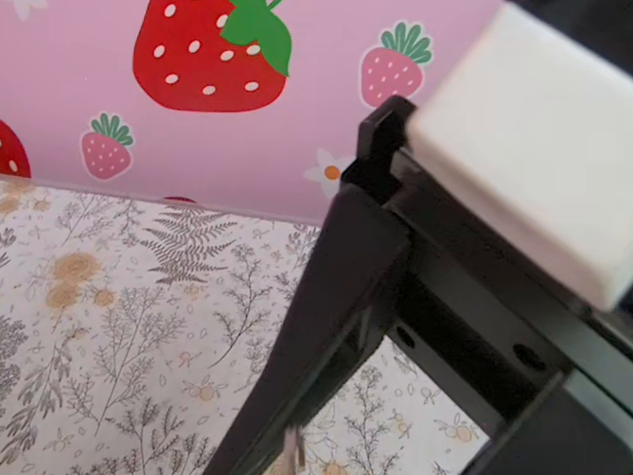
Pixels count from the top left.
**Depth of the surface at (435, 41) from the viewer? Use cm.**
Around 63 centimetres.

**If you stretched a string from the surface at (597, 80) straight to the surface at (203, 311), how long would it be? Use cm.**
Around 55 centimetres.

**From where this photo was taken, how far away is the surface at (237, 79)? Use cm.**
Around 69 centimetres.

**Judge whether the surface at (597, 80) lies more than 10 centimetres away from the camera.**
No.

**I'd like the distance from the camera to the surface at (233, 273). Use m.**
Around 0.64 metres.

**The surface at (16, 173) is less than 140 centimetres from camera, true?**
Yes.

